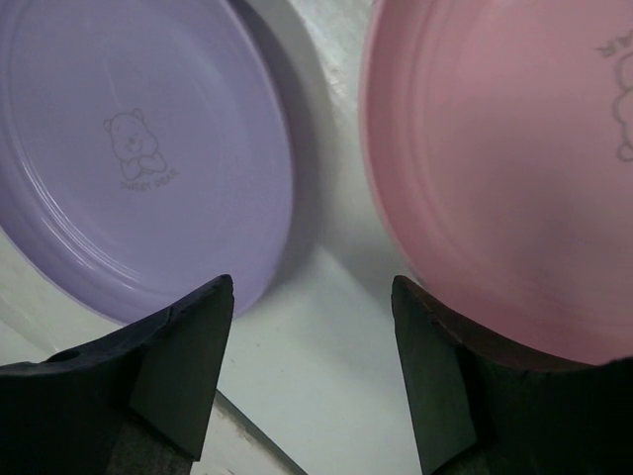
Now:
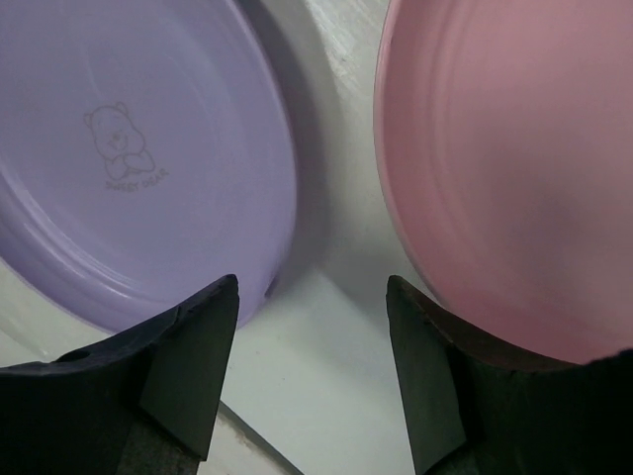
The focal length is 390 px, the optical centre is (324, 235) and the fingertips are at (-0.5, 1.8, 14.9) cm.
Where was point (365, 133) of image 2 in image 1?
[354, 136]
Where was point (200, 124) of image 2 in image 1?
[208, 128]
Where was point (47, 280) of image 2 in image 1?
[64, 273]
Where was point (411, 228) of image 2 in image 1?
[398, 219]
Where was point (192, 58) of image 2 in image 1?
[201, 69]
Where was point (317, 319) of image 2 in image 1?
[317, 312]
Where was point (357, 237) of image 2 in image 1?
[350, 230]
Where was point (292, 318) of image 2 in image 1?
[291, 310]
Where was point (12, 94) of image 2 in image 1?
[39, 102]
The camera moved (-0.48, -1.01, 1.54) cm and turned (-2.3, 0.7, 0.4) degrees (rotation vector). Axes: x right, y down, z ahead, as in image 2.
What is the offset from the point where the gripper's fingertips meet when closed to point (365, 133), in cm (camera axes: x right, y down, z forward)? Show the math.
Same point in image 1: (354, 136)
Lens distortion: small
Corrected for the turn = (354, 136) rotated by (2.3, -0.7, -0.4) degrees = (349, 119)
Shift in x = 349 - 365 = -16 px
Pixels from centre = 349 - 324 = 25 px
Depth = (focal length * move right - pixels from centre * move ahead) / shift = (390 * (-0.48) - 25 * 1.54) / (-16) = (-187.2 - 38.5) / (-16) = -225.7 / (-16) = 14.1 cm
Right of the camera = (x - centre x) * depth / focal length = (365 - 324) * 14.1 / 390 = 1.5 cm
Down from the camera = (y - centre y) * depth / focal length = (133 - 235) * 14.1 / 390 = -3.7 cm
From the fingertips = (right, down, depth) - fingertips = (1.5, -3.7, 14.1) - (-0.5, 1.8, 14.9) = (2.0, -5.5, -0.8) cm
Between the fingers? no
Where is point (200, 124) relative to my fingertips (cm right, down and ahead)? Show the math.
Same point in image 1: (208, 128)
Lens distortion: small
Corrected for the turn = (208, 128) rotated by (2.3, -0.7, -0.4) degrees = (201, 111)
Shift in y = 111 - 124 = -13 px
Pixels from centre = 111 - 235 = -124 px
Depth = (focal length * move down - pixels from centre * move ahead) / shift = (390 * (-1.01) - (-124) * 1.54) / (-13) = (-393.9 - (-190.96)) / (-13) = -202.94 / (-13) = 15.6 cm
Right of the camera = (x - centre x) * depth / focal length = (200 - 324) * 15.6 / 390 = -5.0 cm
Down from the camera = (y - centre y) * depth / focal length = (124 - 235) * 15.6 / 390 = -4.4 cm
From the fingertips = (right, down, depth) - fingertips = (-5.0, -4.4, 15.6) - (-0.5, 1.8, 14.9) = (-4.5, -6.2, 0.7) cm
Between the fingers? no
